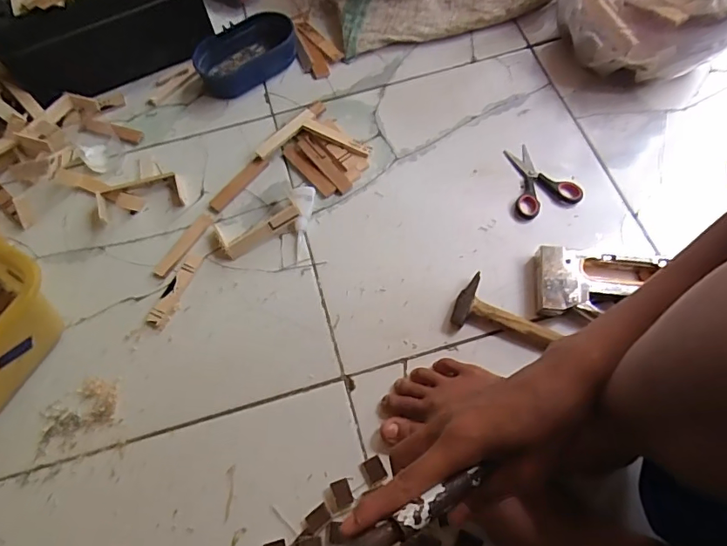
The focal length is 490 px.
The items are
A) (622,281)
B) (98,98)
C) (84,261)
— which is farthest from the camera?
(98,98)

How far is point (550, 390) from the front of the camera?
0.312 m

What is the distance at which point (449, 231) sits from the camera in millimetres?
616

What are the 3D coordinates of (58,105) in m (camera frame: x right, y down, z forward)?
(-0.435, -0.239, 0.699)

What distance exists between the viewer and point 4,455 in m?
0.521

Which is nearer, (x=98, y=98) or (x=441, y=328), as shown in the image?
(x=441, y=328)

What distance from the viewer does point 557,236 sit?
612 mm

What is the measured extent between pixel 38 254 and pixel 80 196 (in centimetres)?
9.4

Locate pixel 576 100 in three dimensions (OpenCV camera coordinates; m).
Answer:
(0.301, -0.243, 0.690)

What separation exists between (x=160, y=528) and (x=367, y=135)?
53.1 centimetres

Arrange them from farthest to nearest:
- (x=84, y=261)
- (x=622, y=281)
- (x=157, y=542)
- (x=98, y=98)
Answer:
(x=98, y=98) > (x=84, y=261) > (x=622, y=281) > (x=157, y=542)

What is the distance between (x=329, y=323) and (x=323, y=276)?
6.2cm

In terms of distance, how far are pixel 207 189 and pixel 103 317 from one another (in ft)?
0.684

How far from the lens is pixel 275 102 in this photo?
714 mm

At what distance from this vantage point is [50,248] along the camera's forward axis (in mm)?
628

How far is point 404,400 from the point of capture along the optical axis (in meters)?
0.513

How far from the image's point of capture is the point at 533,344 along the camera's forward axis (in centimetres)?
55.1

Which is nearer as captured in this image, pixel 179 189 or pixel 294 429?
pixel 294 429

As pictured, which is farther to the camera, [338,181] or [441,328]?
[338,181]

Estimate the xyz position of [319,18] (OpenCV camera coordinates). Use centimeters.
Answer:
(-7.0, -40.2, 77.3)

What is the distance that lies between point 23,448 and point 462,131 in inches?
25.66

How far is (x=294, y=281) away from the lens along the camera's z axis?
59.9 centimetres

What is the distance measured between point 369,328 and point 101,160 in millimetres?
449
